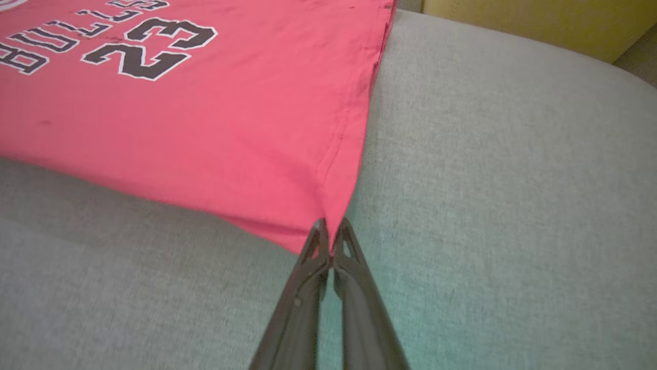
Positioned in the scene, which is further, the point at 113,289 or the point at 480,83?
the point at 480,83

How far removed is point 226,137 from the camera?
0.509 feet

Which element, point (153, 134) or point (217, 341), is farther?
point (153, 134)

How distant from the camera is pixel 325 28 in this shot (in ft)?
0.737

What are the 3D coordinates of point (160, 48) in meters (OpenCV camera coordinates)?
(-0.135, -0.126, 0.197)

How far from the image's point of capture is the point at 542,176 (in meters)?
0.174

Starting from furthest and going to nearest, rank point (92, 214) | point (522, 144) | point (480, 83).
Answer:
1. point (480, 83)
2. point (522, 144)
3. point (92, 214)

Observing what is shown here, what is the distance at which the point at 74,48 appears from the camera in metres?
0.193

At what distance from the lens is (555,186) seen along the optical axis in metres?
0.171

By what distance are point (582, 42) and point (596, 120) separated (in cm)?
26.6

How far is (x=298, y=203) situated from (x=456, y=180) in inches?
4.21

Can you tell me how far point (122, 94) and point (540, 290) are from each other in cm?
29.1

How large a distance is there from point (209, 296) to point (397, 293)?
0.101 meters

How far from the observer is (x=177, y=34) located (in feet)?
0.683

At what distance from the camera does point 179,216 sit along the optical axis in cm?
14.8

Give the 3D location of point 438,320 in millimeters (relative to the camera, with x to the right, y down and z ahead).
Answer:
(58, 61, 133)

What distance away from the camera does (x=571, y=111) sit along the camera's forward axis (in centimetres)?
20.8

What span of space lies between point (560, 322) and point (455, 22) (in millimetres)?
293

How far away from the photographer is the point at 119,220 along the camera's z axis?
0.146 metres

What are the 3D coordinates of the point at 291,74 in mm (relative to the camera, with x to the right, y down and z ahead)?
(-28, -98, 189)

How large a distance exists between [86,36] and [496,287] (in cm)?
36.0

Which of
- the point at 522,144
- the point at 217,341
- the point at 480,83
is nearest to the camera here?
the point at 217,341

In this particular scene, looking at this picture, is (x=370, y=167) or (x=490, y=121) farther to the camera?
(x=490, y=121)
